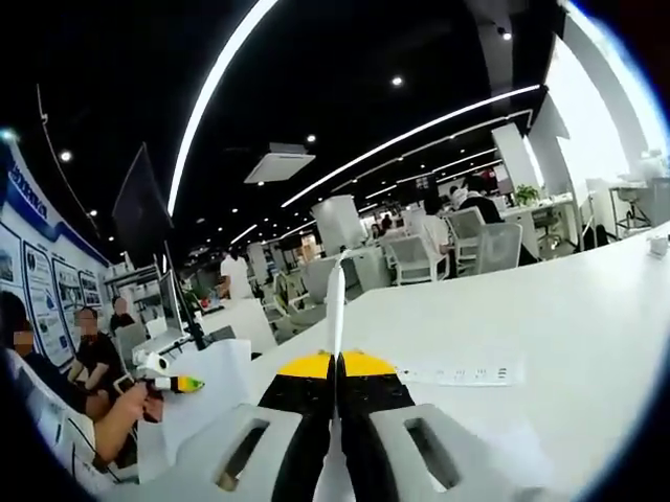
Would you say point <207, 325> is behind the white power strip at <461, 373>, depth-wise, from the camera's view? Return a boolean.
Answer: True
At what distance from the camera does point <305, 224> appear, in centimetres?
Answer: 551.6 cm
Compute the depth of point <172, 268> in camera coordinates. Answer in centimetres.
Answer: 72.0 cm
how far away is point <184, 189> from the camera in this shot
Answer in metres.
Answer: 3.267 m
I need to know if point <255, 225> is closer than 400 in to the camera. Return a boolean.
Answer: True
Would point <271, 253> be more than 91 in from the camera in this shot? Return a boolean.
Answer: True
